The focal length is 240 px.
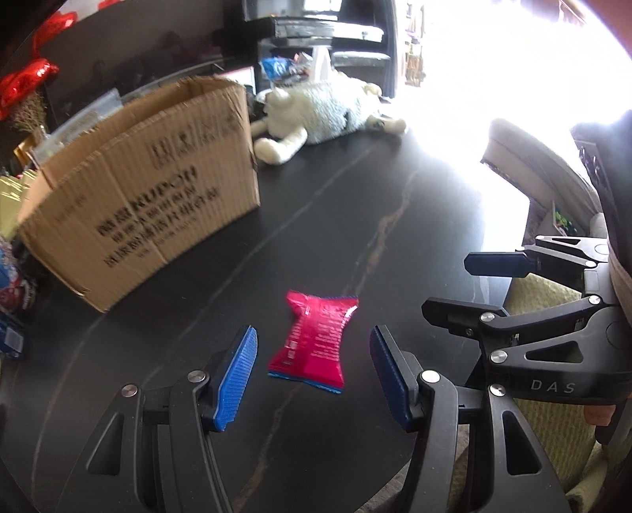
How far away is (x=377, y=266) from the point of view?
0.784 feet

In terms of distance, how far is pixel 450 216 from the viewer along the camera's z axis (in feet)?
0.941

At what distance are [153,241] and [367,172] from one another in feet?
0.968

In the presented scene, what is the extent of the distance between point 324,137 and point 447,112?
99.38 inches

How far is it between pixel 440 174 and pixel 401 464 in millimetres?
404

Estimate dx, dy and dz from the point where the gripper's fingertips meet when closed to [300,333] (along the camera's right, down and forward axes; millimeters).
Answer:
(-9, 12, 41)

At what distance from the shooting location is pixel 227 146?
19.0 cm

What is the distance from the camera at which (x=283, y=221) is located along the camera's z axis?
10.65 inches

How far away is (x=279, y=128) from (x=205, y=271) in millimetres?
275

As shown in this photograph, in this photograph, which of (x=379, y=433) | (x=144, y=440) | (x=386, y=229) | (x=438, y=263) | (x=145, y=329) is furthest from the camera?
(x=386, y=229)

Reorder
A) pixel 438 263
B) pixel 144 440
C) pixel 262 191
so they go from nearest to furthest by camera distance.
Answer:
pixel 144 440 → pixel 438 263 → pixel 262 191

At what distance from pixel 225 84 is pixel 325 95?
202mm

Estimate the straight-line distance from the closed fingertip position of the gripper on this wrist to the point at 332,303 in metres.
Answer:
0.060

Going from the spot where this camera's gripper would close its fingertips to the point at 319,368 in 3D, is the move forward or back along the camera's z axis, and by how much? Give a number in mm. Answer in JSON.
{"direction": "forward", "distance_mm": 36}

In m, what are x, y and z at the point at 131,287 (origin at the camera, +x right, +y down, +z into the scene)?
(-0.195, 0.020, 0.207)

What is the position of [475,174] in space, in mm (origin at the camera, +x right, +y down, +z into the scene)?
(310, -180, 362)

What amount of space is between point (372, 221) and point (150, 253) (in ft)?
0.810

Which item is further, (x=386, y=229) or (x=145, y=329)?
(x=386, y=229)

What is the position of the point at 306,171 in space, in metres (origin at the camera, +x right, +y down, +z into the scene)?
(-0.010, -0.139, 0.327)

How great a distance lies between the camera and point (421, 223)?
0.275 meters

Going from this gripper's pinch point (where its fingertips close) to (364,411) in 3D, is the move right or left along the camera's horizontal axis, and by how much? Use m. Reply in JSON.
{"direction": "right", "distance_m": 0.041}

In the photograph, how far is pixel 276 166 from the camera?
335 millimetres

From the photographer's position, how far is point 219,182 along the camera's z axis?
21.3 centimetres

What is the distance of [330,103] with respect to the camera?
32.5 centimetres

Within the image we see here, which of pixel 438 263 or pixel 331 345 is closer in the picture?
pixel 331 345

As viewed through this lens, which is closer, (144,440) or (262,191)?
(144,440)

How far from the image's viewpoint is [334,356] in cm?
16.7
